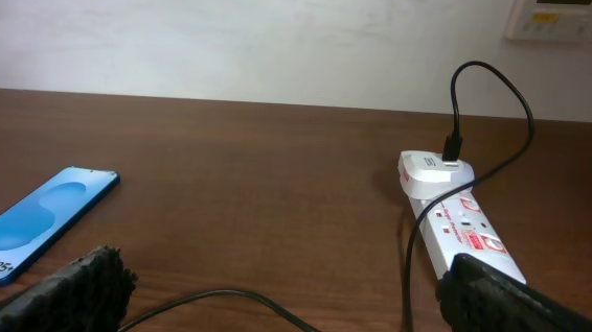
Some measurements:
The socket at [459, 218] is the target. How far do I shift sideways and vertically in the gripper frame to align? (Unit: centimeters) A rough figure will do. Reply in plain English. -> Move 17 cm right and 13 cm down.
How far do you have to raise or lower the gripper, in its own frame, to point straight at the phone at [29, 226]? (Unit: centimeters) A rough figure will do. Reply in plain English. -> It's 14 cm down in the gripper's frame.
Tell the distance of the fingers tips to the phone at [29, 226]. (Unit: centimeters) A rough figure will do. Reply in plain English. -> 34 cm.
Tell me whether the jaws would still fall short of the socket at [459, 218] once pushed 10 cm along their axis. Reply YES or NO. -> YES
